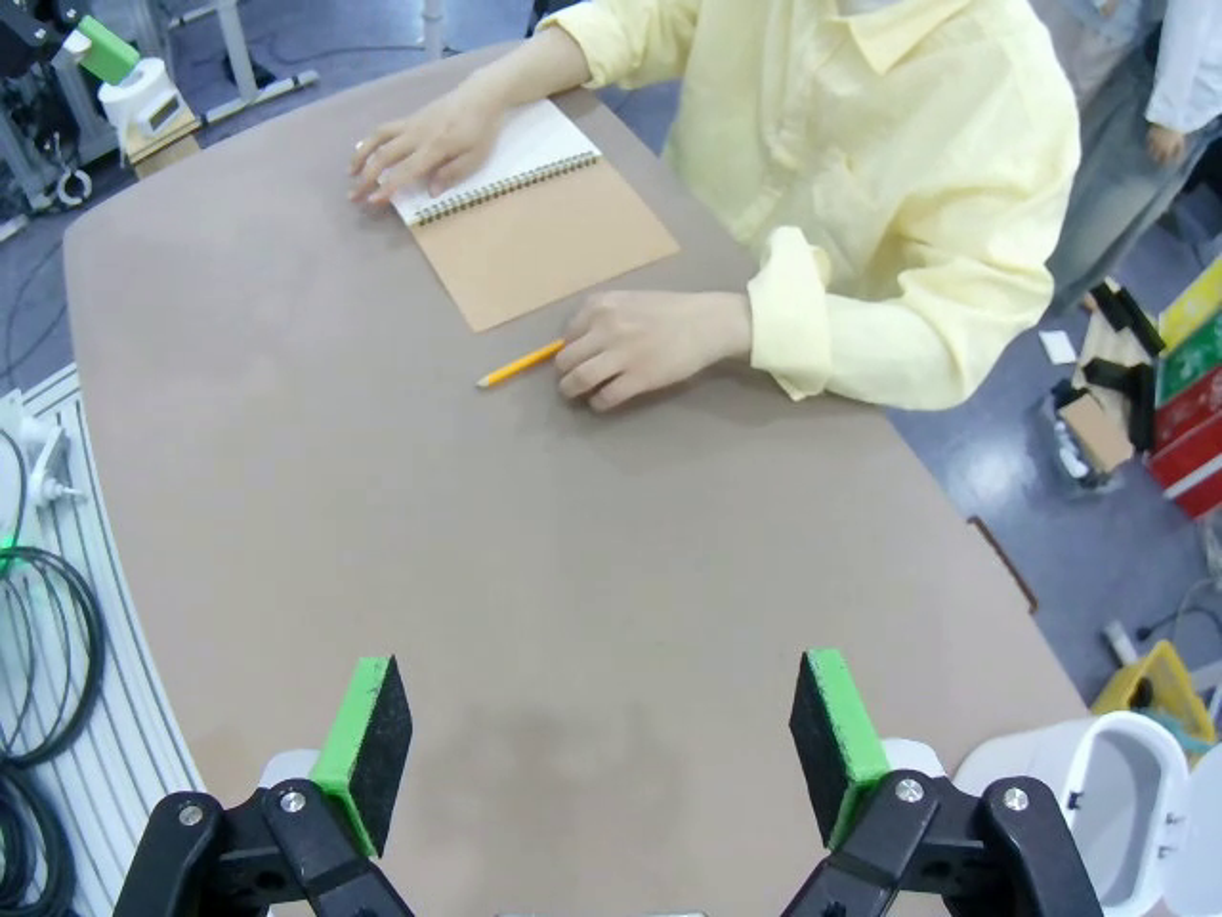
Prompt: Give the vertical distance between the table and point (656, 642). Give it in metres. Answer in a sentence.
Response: It's 0.000 m up.

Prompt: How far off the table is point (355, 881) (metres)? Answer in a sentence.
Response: Its height is 0.364 m.

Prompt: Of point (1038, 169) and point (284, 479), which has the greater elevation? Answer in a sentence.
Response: Point (1038, 169) is higher.

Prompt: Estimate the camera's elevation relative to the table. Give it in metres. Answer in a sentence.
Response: The camera is at 0.456 m.

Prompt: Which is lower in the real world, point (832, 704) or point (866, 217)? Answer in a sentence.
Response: It's point (866, 217).

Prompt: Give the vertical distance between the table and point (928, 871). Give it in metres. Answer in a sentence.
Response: Its height is 0.361 m.

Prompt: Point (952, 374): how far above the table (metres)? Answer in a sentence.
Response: It's 0.056 m up.

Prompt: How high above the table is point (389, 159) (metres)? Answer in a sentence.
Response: Its height is 0.047 m.

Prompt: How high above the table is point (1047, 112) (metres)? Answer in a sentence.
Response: Its height is 0.238 m.

